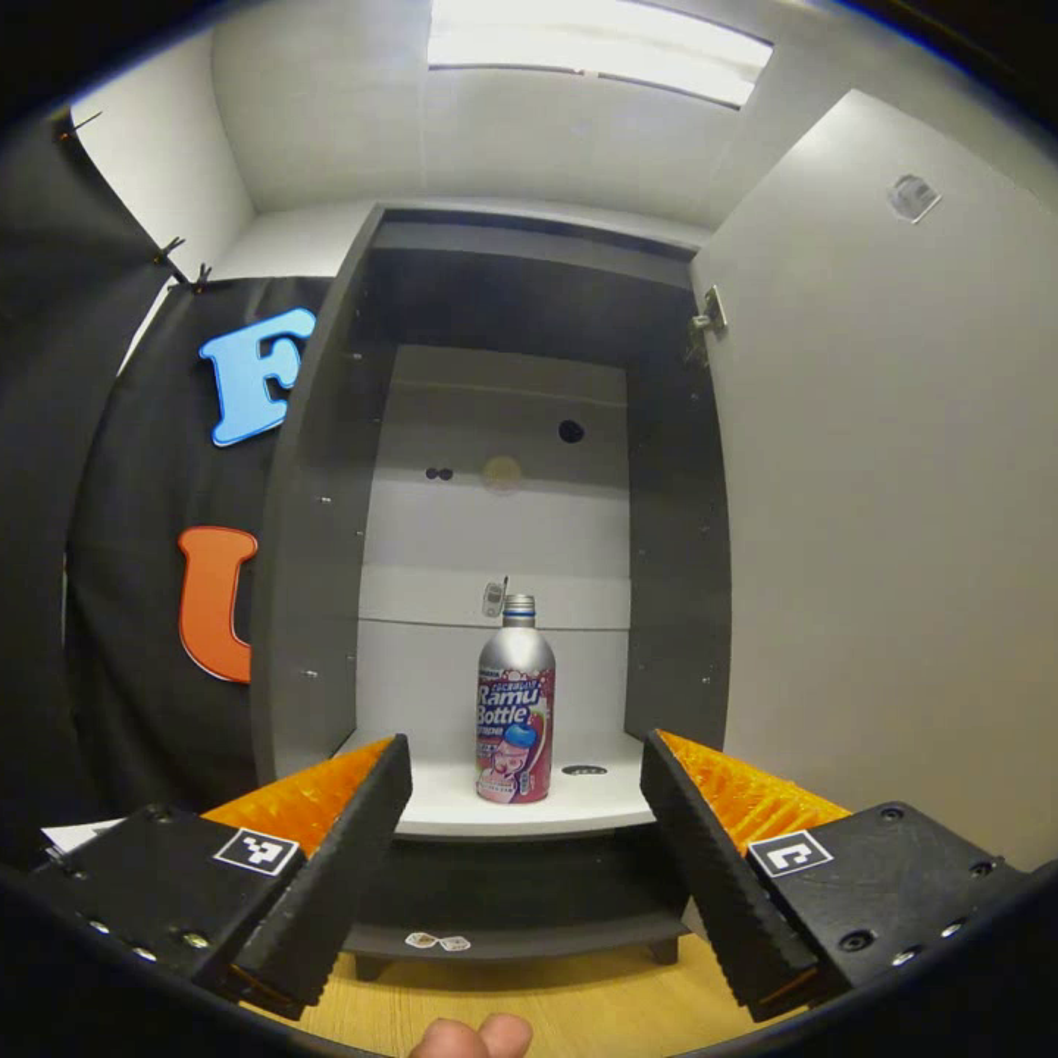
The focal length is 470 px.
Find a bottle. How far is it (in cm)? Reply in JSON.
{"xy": [516, 656], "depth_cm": 34.3}
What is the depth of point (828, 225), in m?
0.228
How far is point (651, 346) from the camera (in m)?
0.566
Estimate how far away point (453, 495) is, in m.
0.598
